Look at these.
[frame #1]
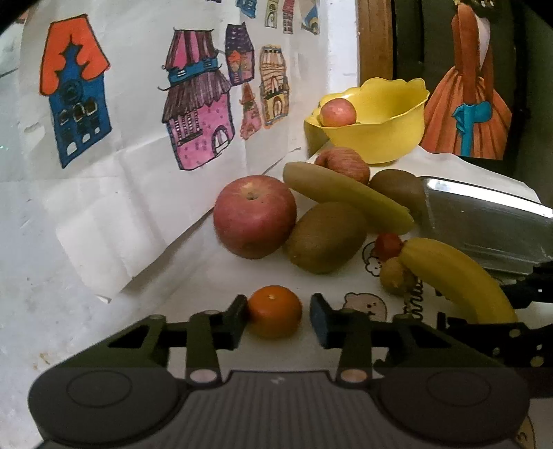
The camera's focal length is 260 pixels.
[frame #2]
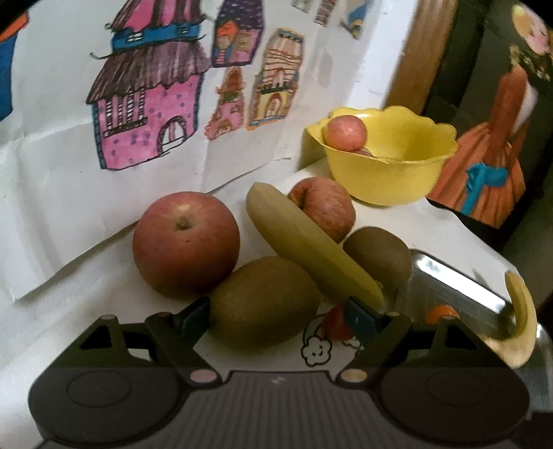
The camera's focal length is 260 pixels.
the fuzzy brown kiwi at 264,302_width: 0.065 m
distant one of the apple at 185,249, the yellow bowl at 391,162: the yellow bowl
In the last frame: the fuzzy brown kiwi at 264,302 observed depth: 0.131 m
